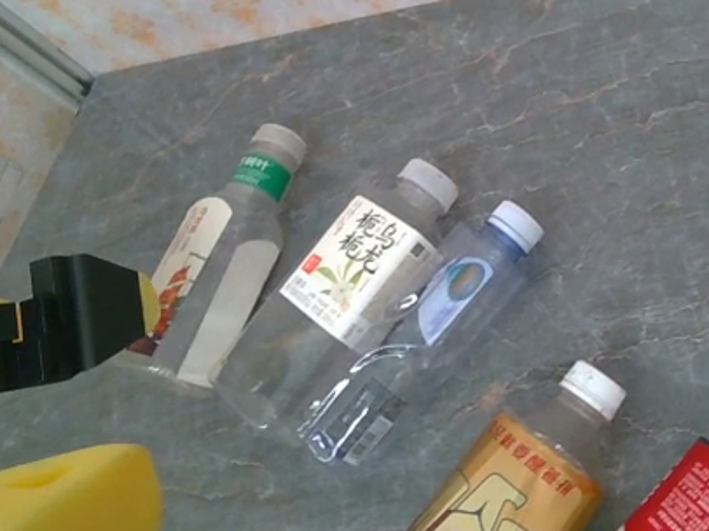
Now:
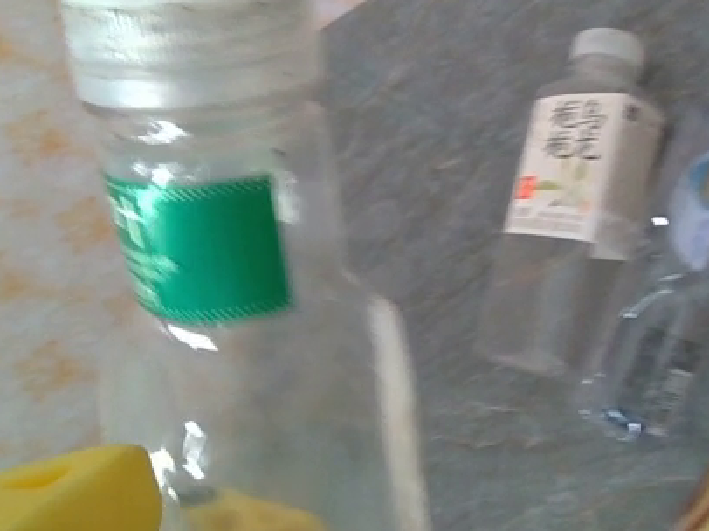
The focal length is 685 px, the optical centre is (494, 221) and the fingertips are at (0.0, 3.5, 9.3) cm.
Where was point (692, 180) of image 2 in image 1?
[448, 275]
